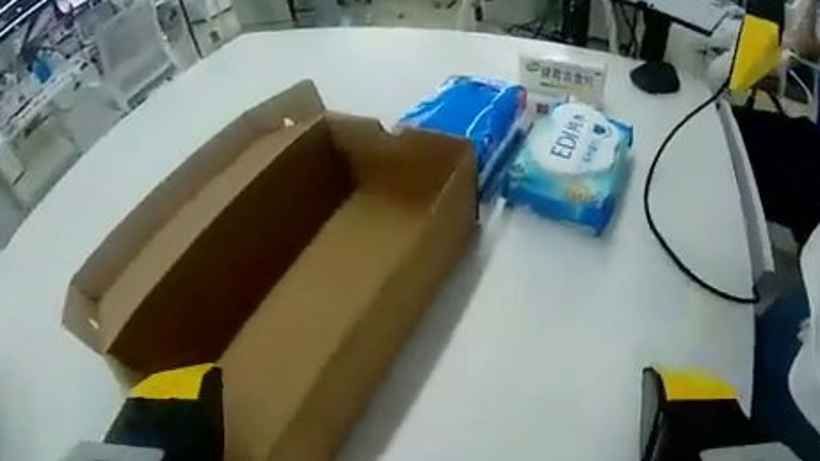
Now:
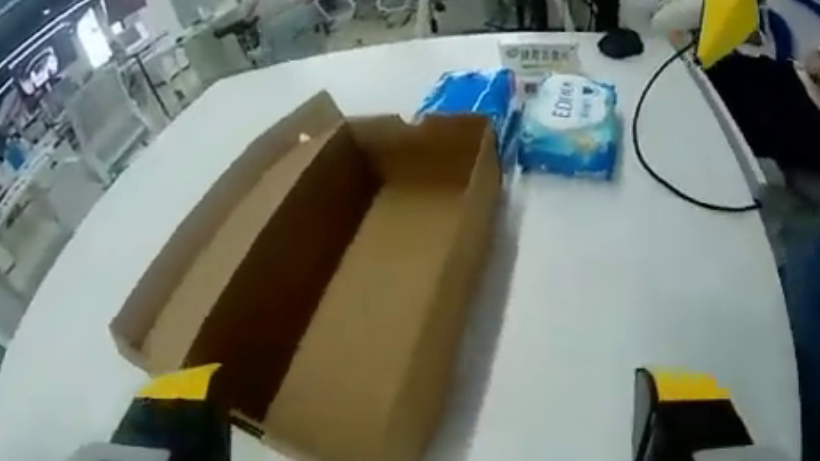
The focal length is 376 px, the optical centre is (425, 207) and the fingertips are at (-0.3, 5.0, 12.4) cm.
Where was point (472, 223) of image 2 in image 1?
[426, 253]
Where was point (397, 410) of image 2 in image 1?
[291, 429]
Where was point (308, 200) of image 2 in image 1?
[272, 191]
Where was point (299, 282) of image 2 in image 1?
[254, 269]
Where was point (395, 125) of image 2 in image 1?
[374, 131]
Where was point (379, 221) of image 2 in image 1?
[340, 227]
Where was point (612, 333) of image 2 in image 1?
[559, 387]
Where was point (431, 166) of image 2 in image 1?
[403, 181]
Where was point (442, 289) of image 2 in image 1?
[371, 313]
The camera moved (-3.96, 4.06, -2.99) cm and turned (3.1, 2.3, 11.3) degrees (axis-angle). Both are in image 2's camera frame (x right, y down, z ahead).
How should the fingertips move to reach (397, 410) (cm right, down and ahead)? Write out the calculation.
In image 1: (291, 429)
Lens distortion: too large to triangulate
Estimated depth ≈ 17.2 cm
Right of the camera ≈ -1.5 cm
Down from the camera ≈ 10.3 cm
From the fingertips = (right, down, depth) − fingertips = (-1.5, 10.3, 17.2) − (-0.3, 5.0, 12.4) = (-1.2, 5.3, 4.8) cm
Is that point where the fingertips would close? no
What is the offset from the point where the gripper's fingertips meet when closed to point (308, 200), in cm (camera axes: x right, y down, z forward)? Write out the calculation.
In image 1: (272, 191)
Lens distortion: too large to triangulate
Estimated depth ≈ 32.5 cm
Right of the camera ≈ -10.5 cm
Down from the camera ≈ -0.7 cm
From the fingertips = (right, down, depth) − fingertips = (-10.5, -0.7, 32.5) − (-0.3, 5.0, 12.4) = (-10.2, -5.7, 20.1) cm
Is that point where the fingertips would close? no
